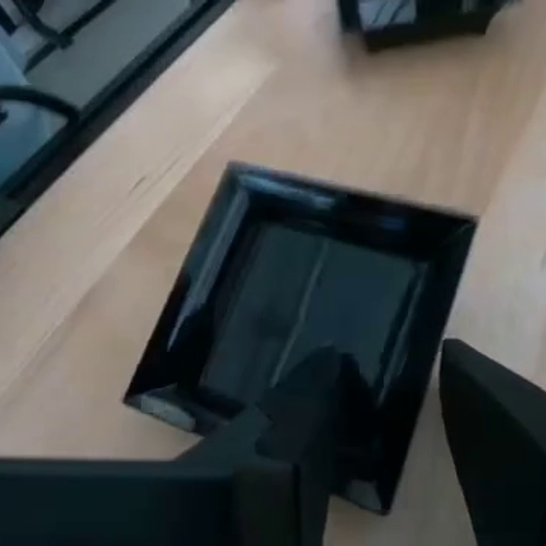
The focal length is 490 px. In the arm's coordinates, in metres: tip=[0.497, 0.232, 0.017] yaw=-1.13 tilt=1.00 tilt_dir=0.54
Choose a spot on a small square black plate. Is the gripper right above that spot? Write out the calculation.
Small square black plate: pixel (304, 328)
Where the gripper would land: (384, 358)
Offset right in the image ≈ -0.017 m
Offset up in the image ≈ 0.006 m
Image right, in the arm's axes = (cos(yaw), sin(yaw)) = (cos(-1.13), sin(-1.13)) = (0.427, -0.904)
Image up, in the arm's axes = (-sin(yaw), cos(yaw)) = (0.904, 0.427)
Move = offset right × image right + offset up × image up = -0.017 × (0.427, -0.904) + 0.006 × (0.904, 0.427) = (-0.002, 0.018) m
New position = tip + move = (0.497, 0.232) + (-0.002, 0.018) = (0.495, 0.250) m
Distance to move = √((-0.002)² + 0.018²) = 0.018 m
Lined up (within 0.02 m)? 0.018 < 0.02, so yes
